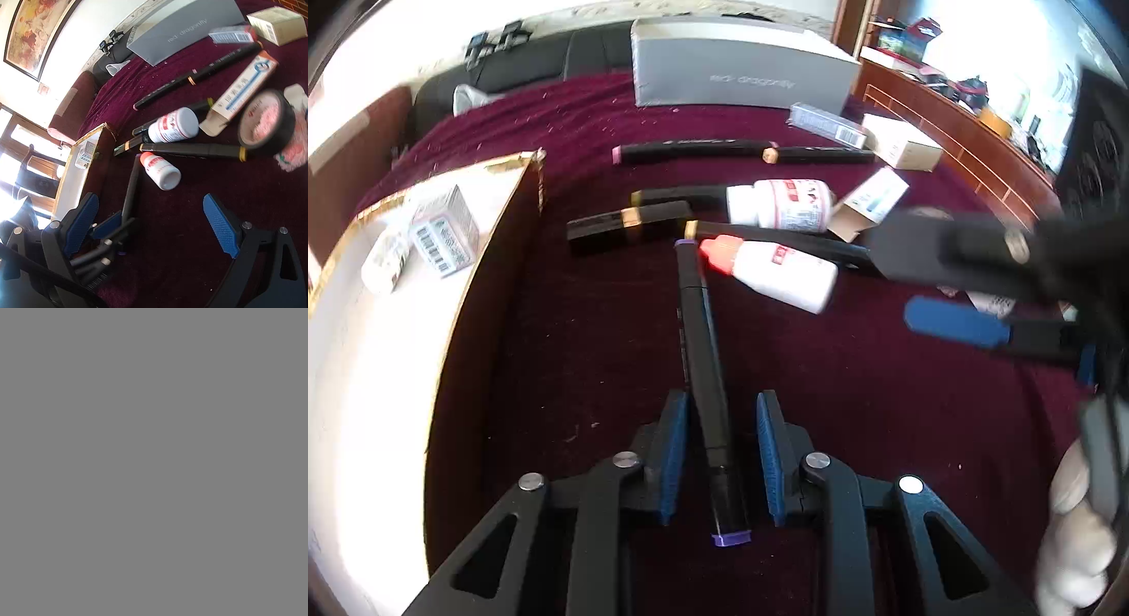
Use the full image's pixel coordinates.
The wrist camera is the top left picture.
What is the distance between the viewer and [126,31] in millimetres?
1122

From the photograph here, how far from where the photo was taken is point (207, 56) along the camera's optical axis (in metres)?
0.222

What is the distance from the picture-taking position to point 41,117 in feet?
7.795

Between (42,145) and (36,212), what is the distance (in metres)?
2.643

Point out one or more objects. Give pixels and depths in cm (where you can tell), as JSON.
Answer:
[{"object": "grey box", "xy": [181, 28]}, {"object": "red cap", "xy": [145, 156], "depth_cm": 18.7}]

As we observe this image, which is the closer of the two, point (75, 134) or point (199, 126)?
point (199, 126)

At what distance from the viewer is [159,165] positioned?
0.509 feet

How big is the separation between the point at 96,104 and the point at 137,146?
19.21 inches

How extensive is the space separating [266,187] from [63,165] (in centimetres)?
100.8

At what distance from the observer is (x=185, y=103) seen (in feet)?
0.689

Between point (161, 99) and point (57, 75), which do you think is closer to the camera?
point (161, 99)

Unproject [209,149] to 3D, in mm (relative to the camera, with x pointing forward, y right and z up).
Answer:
(138, 56, 5)

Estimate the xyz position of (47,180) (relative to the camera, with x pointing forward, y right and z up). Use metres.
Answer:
(0.717, -0.651, -0.160)

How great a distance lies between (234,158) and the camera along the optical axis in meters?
0.124

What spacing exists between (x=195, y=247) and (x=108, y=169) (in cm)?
22.3

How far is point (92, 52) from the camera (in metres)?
1.354

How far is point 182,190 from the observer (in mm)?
155

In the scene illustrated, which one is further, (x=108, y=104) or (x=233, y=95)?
(x=108, y=104)
